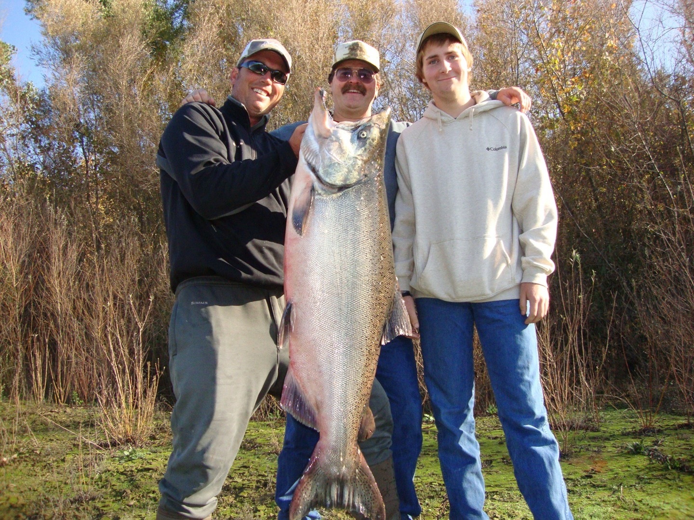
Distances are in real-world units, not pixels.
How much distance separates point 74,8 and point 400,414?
18.4 m

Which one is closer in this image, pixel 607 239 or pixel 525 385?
pixel 525 385

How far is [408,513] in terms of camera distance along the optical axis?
2.91 meters

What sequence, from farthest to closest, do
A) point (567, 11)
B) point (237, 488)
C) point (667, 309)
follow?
point (567, 11) → point (667, 309) → point (237, 488)

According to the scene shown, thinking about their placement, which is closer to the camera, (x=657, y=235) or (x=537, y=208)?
(x=537, y=208)

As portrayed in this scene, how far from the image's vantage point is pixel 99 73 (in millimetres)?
14383

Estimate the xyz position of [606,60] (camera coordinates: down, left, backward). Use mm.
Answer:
(-3564, -4641, -9148)

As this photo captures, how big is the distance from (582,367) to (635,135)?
4.23 metres

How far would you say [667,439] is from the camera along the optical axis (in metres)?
4.57

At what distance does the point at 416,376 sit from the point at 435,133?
4.63ft

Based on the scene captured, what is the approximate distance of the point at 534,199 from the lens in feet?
8.83

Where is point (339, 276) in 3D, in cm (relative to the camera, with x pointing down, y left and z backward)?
(8, 3, -239)

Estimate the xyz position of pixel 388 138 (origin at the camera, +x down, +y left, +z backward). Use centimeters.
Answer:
(-75, -26, -315)

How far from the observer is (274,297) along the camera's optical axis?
283 cm

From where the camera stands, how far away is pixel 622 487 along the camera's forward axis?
362 cm

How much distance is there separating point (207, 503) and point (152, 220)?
10.5 m

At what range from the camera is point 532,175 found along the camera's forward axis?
2713 millimetres

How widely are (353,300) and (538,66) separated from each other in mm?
9109

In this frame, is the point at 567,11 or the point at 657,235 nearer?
the point at 657,235

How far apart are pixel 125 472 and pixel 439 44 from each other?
168 inches

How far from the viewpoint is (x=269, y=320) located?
276cm

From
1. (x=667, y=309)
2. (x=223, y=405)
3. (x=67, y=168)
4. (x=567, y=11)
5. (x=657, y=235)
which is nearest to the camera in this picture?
(x=223, y=405)

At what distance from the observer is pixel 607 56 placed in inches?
362
